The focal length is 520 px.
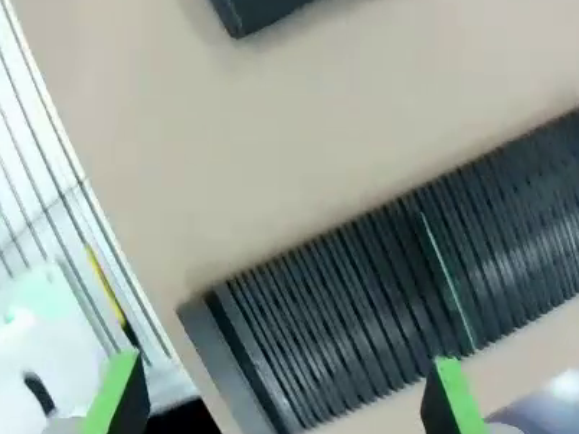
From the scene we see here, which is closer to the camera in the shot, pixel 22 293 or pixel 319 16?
pixel 319 16

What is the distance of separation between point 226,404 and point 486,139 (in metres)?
0.36

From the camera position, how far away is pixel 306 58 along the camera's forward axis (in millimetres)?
468

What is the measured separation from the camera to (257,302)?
470mm

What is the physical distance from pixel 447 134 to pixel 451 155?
0.066 ft

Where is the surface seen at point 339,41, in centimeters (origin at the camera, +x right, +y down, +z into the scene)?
(4.8, -16.6, 46.7)

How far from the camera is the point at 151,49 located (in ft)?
1.52

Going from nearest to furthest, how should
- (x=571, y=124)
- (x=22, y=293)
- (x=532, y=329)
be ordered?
(x=571, y=124), (x=532, y=329), (x=22, y=293)

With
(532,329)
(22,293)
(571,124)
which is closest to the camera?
(571,124)

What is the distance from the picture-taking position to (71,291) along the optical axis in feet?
2.00

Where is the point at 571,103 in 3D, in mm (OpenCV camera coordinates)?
(298, -121, 480)

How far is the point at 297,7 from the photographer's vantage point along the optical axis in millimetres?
437

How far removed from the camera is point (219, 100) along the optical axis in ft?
1.54

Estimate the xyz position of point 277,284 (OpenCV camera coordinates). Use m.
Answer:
(-0.011, 0.062, 0.470)

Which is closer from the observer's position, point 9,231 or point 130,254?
point 130,254

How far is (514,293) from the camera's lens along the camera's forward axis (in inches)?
18.87

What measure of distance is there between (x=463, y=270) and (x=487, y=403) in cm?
16.6

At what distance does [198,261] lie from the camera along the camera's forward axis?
1.592 ft

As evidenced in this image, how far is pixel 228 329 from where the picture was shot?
460mm

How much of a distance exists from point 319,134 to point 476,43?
0.607 ft

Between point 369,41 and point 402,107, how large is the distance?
71 millimetres

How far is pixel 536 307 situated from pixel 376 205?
19.9cm

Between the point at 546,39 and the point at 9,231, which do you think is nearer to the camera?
the point at 546,39
